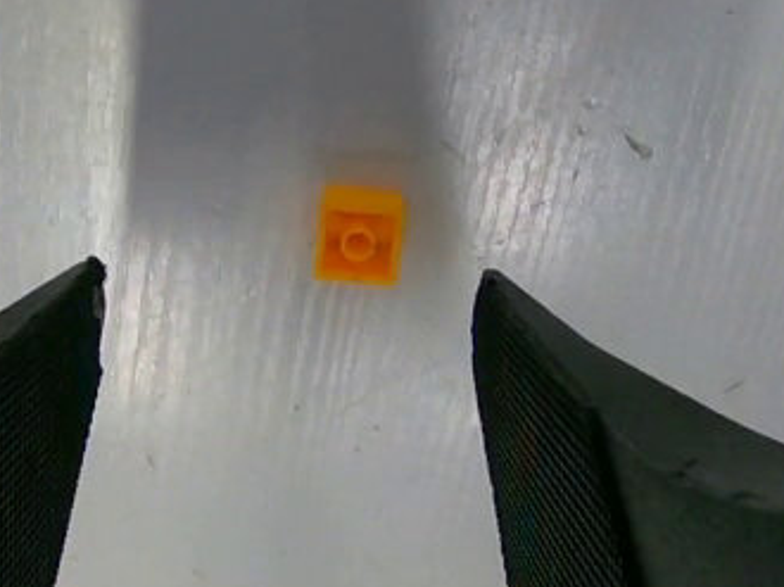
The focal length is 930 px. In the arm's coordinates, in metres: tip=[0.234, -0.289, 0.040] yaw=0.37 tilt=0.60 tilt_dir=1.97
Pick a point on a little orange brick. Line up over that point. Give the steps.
Little orange brick: at (359, 234)
Where the gripper would land: (297, 213)
Offset right in the picture ≈ 0.012 m
Offset up in the picture ≈ -0.002 m
Picture right, in the arm's axes = (cos(yaw), sin(yaw)) = (cos(0.37), sin(0.37)) = (0.932, 0.362)
Picture up, in the arm's axes = (-sin(yaw), cos(yaw)) = (-0.362, 0.932)
Move = offset right * picture right + offset up * picture up = 0.012 * (0.932, 0.362) + (-0.002) * (-0.362, 0.932) = (0.012, 0.002) m
Target = tip + move = (0.234, -0.289) + (0.012, 0.002) = (0.246, -0.287) m
Distance to move = sqrt(0.012^2 + 0.002^2) = 0.012 m
Lined up to begin with (within 0.02 m)? 0.012 < 0.02, so yes
